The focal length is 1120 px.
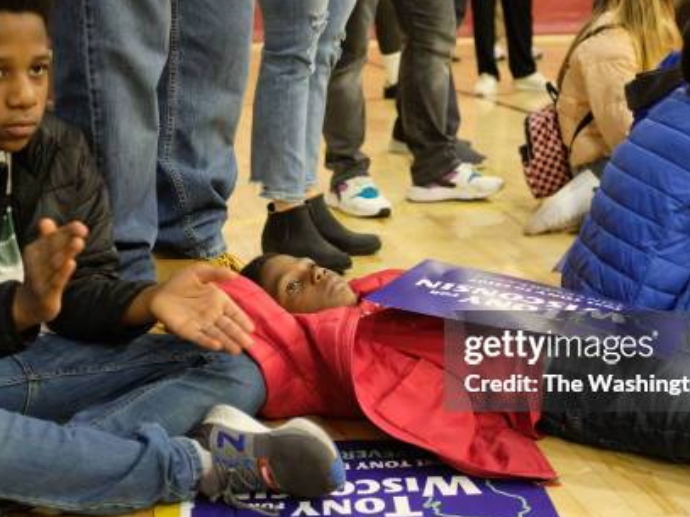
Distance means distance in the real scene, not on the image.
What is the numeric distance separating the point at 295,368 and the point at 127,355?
0.83ft

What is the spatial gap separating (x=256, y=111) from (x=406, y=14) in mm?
876

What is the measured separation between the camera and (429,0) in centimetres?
304

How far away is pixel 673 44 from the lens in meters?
2.88

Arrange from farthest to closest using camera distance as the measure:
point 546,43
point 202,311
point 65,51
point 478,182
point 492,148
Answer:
point 546,43 → point 492,148 → point 478,182 → point 65,51 → point 202,311

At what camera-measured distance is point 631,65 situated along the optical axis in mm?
2794

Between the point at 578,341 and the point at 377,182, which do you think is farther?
the point at 377,182

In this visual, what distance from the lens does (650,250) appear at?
1.86 m

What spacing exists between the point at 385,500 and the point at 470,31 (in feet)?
20.4

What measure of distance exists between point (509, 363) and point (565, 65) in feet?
4.88

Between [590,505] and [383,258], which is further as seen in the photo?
[383,258]

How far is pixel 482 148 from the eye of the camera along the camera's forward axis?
13.0 feet

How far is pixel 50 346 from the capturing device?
1624 millimetres

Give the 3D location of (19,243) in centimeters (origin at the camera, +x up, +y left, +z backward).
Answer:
(2, 46, -160)

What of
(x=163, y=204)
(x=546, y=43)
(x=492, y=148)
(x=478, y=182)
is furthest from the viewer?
(x=546, y=43)

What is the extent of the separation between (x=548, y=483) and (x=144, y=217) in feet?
2.98

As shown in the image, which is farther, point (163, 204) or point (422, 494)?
point (163, 204)

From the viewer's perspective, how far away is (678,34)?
2878mm

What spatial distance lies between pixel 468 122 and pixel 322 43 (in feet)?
6.64

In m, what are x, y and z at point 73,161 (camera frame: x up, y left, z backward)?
(0.14, 0.40, -1.66)

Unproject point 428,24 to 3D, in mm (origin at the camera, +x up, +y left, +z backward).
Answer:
(638, -227, -3056)

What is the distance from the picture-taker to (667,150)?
188 cm

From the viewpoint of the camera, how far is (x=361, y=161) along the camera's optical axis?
308 centimetres
